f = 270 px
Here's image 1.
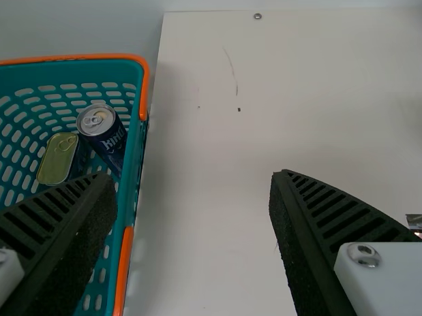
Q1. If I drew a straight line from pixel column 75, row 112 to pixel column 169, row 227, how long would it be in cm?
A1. Best guess: 29.6 cm.

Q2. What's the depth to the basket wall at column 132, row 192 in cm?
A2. That's 28.3 cm.

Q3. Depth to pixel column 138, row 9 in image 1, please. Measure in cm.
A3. The depth is 47.9 cm.

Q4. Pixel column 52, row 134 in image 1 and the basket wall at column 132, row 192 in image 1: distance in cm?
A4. I'd say 30.8 cm.

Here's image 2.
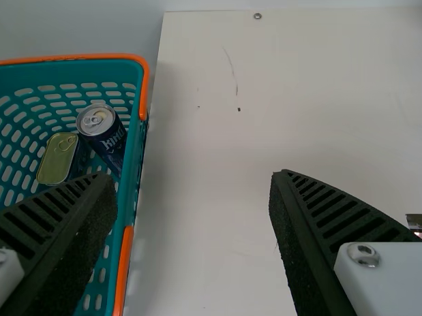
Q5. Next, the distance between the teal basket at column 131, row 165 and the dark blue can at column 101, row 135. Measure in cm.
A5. Just about 11.3 cm.

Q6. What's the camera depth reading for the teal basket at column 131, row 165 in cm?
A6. The teal basket at column 131, row 165 sits about 27.3 cm away.

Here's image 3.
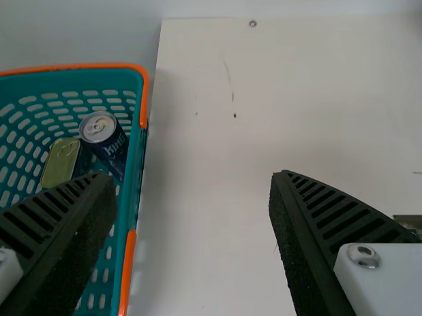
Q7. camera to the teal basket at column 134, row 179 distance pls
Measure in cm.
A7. 30.1 cm from the camera.

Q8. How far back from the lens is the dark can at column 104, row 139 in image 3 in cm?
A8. It's 37.2 cm away.

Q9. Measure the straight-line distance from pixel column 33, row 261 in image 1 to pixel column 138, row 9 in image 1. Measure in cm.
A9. They're about 51.4 cm apart.

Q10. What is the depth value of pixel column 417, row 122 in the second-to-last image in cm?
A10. 36.2 cm from the camera.

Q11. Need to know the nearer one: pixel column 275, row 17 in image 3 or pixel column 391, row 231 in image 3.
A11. Pixel column 391, row 231 in image 3 is closer to the camera.

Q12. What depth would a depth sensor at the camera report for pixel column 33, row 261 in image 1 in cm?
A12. 7.0 cm from the camera.

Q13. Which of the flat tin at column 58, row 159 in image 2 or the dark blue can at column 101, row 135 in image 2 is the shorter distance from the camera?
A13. The closer one is the dark blue can.

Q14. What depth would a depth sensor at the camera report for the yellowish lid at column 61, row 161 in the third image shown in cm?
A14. 48.2 cm from the camera.

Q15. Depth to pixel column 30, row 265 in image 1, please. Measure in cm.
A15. Its depth is about 6.9 cm.

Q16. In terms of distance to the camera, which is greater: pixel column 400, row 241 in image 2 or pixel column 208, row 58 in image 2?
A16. Pixel column 208, row 58 in image 2, it's more distant.

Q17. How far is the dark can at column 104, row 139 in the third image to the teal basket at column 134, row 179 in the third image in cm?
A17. It comes to 10.7 cm.

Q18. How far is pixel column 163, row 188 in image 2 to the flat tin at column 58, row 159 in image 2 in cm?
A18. Close to 24.7 cm.

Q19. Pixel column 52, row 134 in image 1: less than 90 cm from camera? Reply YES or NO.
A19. YES.

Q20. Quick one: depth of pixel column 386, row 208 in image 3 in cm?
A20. 33.0 cm from the camera.

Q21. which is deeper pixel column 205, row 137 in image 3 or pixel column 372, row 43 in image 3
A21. pixel column 372, row 43 in image 3

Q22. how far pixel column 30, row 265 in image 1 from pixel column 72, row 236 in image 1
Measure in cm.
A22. Looks like 1.3 cm.

